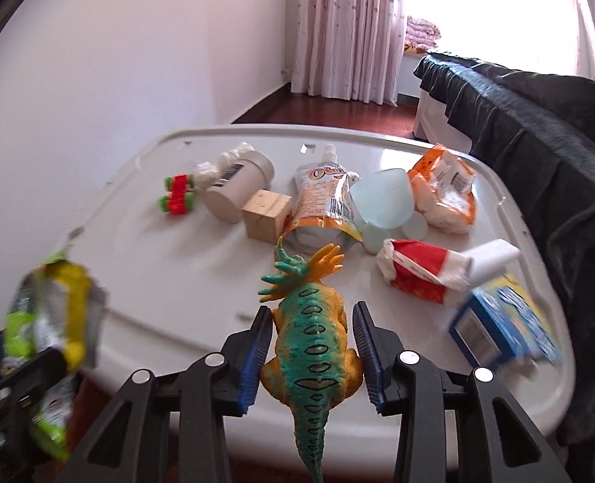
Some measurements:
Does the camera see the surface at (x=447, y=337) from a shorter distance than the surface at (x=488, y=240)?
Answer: Yes
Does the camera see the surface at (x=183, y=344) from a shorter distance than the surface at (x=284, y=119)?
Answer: Yes
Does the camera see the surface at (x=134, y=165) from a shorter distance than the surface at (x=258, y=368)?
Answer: No
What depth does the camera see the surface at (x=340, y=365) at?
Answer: The camera is 7.5 cm from the surface at (x=340, y=365).
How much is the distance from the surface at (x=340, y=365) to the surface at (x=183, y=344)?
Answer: approx 14.2 cm
